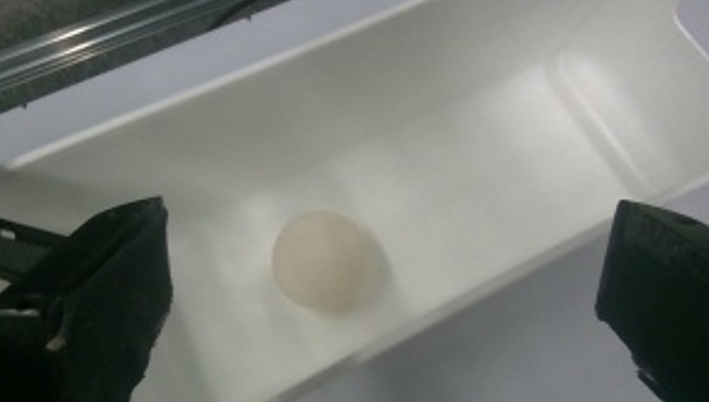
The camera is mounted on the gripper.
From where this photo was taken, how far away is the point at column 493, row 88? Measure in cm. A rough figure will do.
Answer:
27 centimetres from the camera.
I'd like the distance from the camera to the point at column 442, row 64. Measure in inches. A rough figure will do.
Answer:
I'd estimate 9 inches.
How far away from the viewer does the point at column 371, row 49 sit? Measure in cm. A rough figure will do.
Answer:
It's about 19 centimetres away.
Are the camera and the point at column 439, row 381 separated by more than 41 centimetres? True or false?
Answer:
False.
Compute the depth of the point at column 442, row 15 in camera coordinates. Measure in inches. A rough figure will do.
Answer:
Depth: 7 inches.
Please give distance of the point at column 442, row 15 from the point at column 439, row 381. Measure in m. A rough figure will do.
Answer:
I get 0.15 metres.
